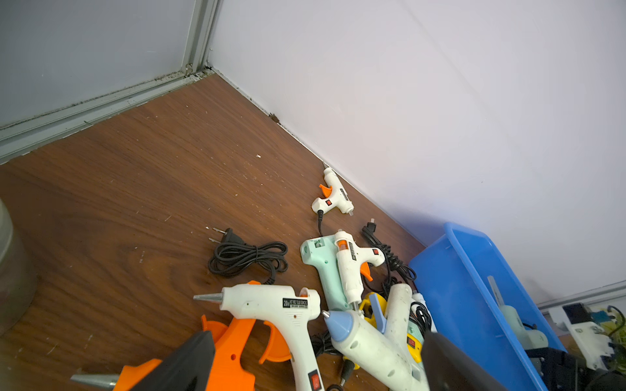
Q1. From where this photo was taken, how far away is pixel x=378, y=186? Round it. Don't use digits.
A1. Fifty-nine centimetres.

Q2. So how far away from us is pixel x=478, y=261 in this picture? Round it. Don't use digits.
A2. Sixty-two centimetres.

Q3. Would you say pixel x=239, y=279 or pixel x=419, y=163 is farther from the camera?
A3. Pixel x=419, y=163.

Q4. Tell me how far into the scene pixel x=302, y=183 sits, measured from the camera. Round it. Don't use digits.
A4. Forty-four centimetres.

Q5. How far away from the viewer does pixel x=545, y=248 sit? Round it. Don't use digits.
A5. Fifty-eight centimetres.

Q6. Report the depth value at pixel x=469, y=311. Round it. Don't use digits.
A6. Thirty-nine centimetres.

